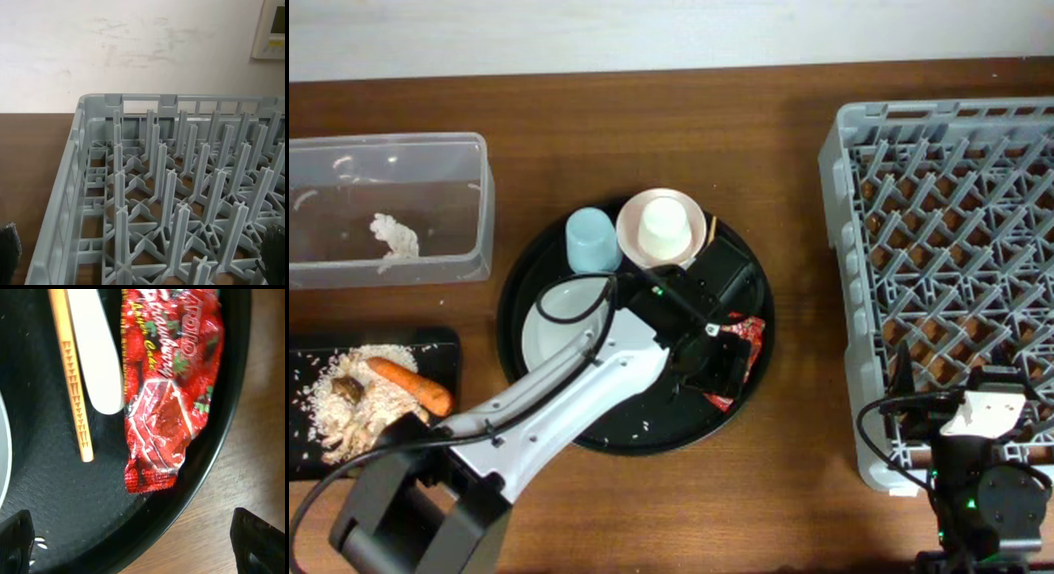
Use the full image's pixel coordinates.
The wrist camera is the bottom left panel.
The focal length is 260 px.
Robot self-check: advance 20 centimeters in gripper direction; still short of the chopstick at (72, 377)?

no

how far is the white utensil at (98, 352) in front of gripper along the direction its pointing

about 7.7 centimeters

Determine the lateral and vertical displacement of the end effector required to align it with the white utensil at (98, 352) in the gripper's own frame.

1.9 centimeters left, 4.9 centimeters up

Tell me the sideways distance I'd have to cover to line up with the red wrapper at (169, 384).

2.2 centimeters right

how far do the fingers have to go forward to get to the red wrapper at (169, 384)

about 7.9 centimeters

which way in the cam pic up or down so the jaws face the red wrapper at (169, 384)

up

